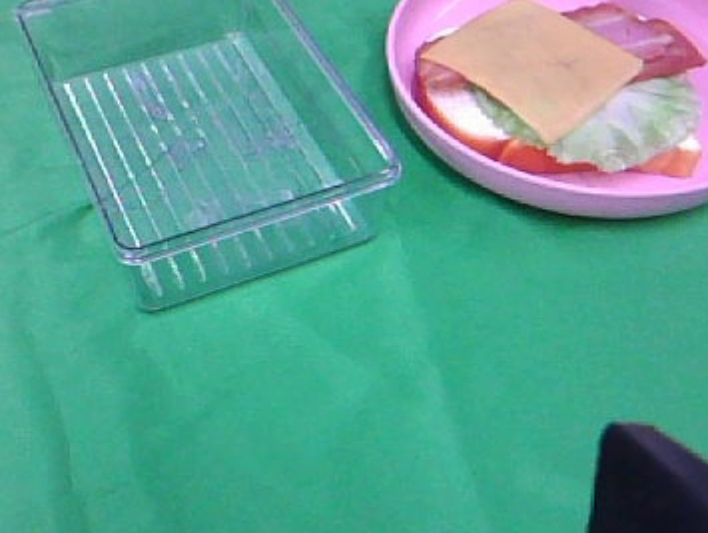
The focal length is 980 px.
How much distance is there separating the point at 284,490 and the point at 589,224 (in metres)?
0.20

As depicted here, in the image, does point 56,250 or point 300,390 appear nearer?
point 300,390

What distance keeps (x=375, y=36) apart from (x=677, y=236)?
205 mm

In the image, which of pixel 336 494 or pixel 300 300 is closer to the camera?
pixel 336 494

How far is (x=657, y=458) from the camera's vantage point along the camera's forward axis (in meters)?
0.11

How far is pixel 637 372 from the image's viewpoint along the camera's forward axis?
0.44 metres

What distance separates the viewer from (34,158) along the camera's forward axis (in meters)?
0.50

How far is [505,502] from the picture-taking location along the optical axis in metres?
0.39

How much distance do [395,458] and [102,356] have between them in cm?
13.3

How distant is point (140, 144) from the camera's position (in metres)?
0.51

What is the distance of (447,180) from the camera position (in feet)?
1.65

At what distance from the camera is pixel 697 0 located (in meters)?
0.57

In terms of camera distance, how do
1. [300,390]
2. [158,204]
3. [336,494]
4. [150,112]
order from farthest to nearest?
[150,112]
[158,204]
[300,390]
[336,494]

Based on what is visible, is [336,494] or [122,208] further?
[122,208]

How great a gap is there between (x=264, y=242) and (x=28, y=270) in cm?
11.2

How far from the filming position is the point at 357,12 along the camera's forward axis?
589mm

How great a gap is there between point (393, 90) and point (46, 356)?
24.0 cm

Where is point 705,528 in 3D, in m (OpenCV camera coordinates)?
(0.033, 0.024, 0.096)

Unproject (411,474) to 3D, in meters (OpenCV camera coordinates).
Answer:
(0.023, 0.083, 0.398)

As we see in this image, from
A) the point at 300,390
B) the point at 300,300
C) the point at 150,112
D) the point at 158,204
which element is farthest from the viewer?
the point at 150,112

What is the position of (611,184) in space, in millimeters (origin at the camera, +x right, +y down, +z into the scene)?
(127, -41, 499)

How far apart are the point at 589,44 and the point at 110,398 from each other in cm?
30.4

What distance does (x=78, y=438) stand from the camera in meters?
0.40
